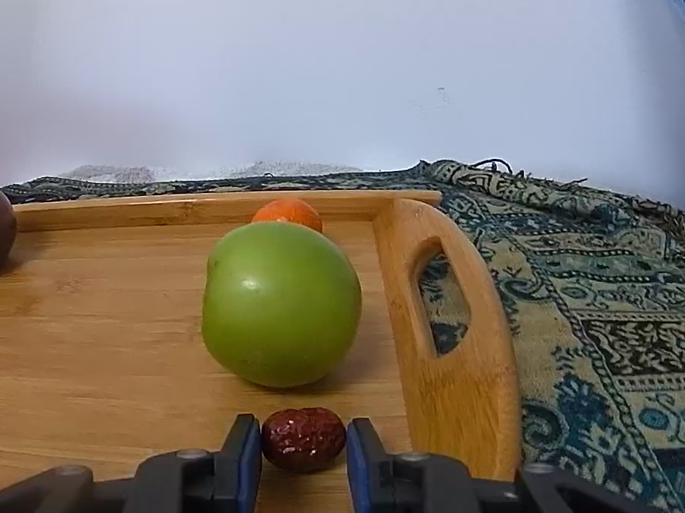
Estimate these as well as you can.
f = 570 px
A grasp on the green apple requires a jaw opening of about 5 centimetres.
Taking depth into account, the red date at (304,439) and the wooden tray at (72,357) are 13 centimetres apart.
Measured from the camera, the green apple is 18 centimetres away.
